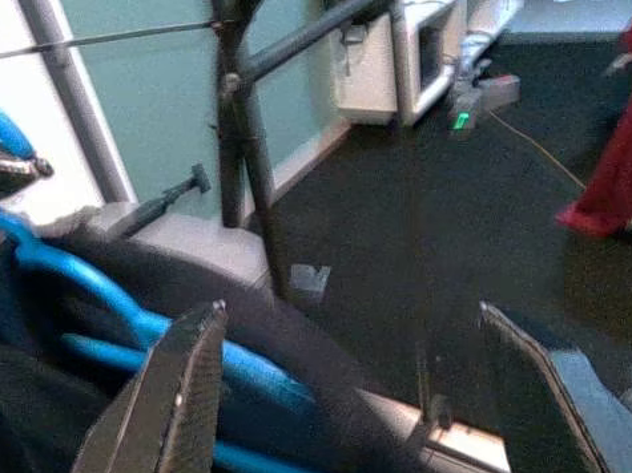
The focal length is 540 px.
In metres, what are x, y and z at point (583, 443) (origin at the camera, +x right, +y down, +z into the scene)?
(0.036, 0.028, 0.071)

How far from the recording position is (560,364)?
0.083 meters

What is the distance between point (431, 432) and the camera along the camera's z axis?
0.938m

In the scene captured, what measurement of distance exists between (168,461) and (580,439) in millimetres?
55

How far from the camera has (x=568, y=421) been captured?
0.075 m

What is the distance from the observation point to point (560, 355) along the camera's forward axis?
3.37 inches

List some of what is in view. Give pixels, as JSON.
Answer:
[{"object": "hanger", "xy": [137, 327]}]

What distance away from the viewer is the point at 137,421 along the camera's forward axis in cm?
7.5

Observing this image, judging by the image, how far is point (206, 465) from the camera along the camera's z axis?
8.6cm

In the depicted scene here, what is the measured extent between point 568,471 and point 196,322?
6.3cm

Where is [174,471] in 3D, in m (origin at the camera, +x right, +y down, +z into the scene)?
(-0.019, 0.032, 0.072)

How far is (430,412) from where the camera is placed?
0.916m

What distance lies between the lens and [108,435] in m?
0.074
